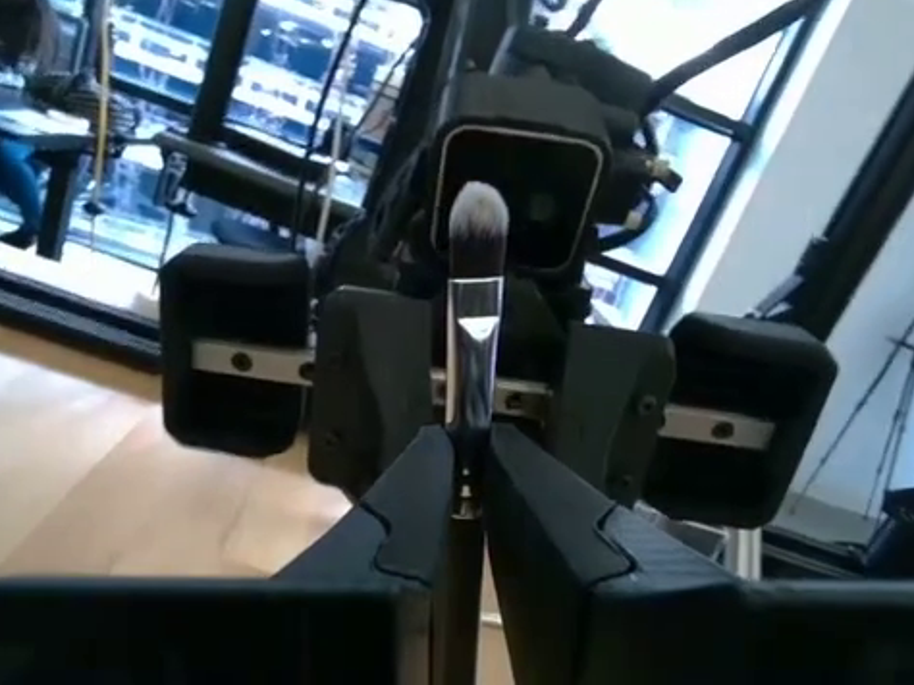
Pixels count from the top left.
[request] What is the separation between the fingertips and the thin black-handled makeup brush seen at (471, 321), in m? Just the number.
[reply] 0.025
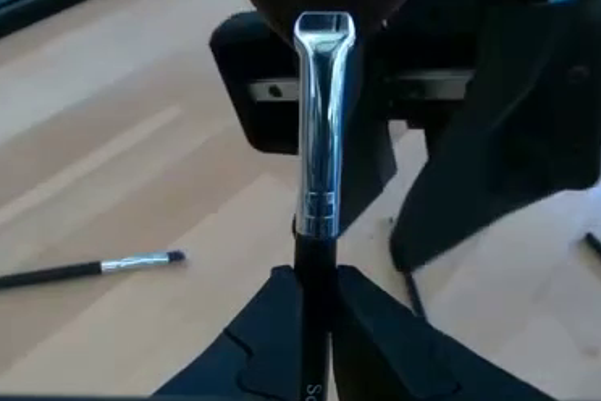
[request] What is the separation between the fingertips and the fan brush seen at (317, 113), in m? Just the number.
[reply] 0.039
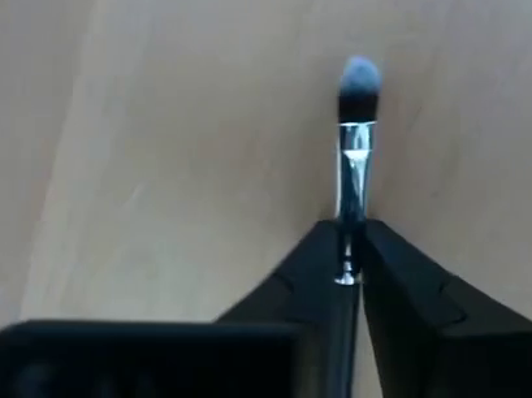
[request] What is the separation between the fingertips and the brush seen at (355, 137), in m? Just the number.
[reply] 0.033
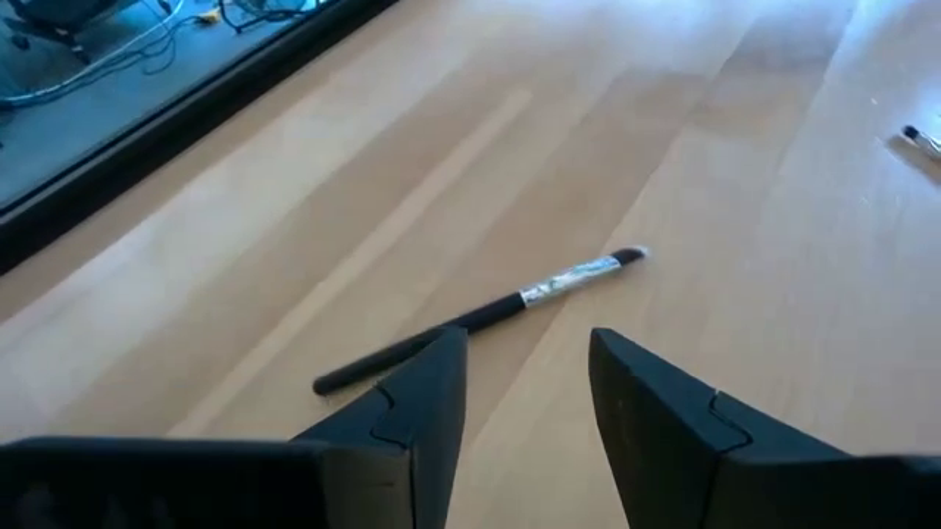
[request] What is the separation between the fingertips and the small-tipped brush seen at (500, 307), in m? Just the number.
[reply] 0.069
